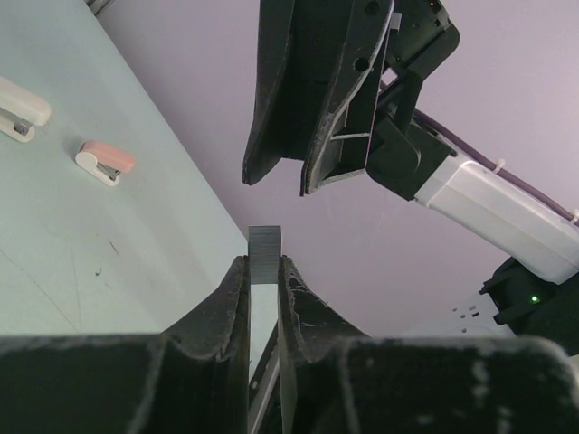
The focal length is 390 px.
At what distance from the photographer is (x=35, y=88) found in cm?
48.2

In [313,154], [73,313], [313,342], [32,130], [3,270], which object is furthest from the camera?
[32,130]

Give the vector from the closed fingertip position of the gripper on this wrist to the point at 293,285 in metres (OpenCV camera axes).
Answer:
(0.011, 0.001, -0.040)

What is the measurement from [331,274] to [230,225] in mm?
240

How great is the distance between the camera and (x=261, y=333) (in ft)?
2.143

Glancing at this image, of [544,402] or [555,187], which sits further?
[555,187]

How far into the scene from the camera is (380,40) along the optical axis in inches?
8.40

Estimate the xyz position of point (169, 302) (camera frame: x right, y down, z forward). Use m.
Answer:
(-0.158, 0.112, 0.501)

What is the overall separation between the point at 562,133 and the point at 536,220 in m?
0.397

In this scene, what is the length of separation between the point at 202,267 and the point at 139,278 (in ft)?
0.443

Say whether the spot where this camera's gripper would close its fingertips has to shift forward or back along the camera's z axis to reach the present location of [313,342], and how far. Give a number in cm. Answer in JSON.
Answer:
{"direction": "back", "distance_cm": 7.8}

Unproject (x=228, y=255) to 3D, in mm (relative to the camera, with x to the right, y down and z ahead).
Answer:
(-110, 69, 688)

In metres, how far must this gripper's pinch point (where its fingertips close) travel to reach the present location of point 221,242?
0.552

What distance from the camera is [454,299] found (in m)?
0.794

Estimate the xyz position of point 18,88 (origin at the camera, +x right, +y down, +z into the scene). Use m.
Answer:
(-0.287, -0.136, 0.393)

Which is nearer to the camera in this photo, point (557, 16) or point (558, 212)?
point (558, 212)

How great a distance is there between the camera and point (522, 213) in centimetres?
36.0

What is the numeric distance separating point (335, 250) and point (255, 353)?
288 mm

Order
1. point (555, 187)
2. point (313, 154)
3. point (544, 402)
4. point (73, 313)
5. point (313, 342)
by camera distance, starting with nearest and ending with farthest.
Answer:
point (544, 402), point (313, 342), point (313, 154), point (73, 313), point (555, 187)

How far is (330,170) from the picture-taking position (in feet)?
0.736

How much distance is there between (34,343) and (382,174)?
0.318 meters

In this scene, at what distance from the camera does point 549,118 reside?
2.148ft

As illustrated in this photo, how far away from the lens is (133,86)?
0.697 meters

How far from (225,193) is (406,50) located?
0.567m

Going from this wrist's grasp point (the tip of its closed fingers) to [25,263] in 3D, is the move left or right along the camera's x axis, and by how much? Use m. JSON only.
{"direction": "left", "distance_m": 0.244}

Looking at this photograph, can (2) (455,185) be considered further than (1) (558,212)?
No

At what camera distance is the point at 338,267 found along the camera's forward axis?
81.8 centimetres
